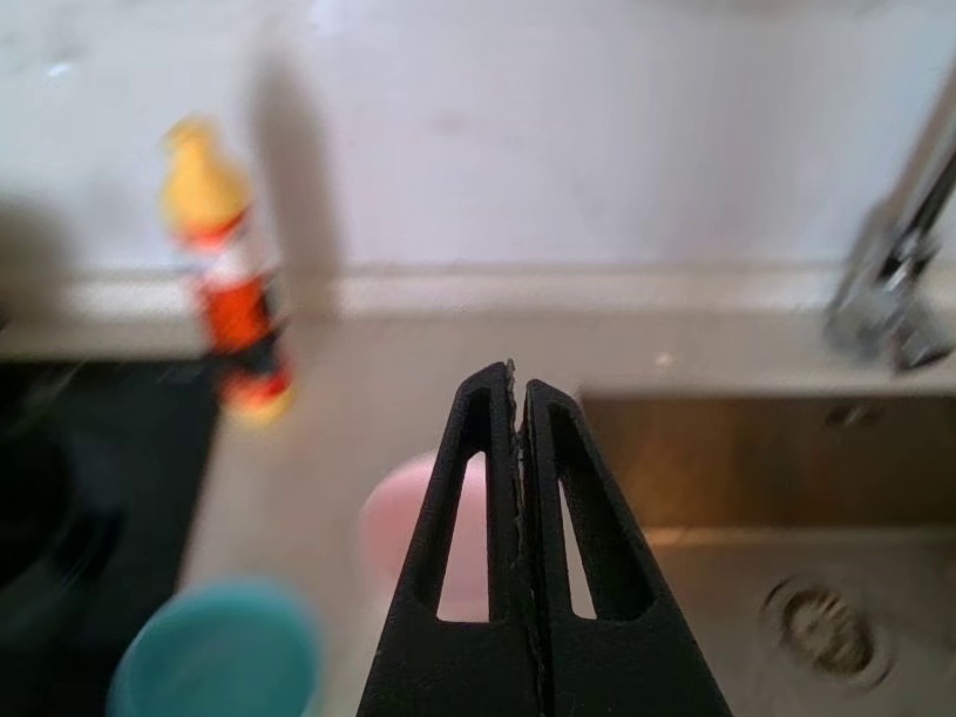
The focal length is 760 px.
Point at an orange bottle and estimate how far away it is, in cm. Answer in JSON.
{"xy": [207, 191], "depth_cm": 44.0}
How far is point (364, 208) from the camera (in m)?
0.619
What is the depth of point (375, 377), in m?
0.643
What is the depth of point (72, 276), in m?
0.662
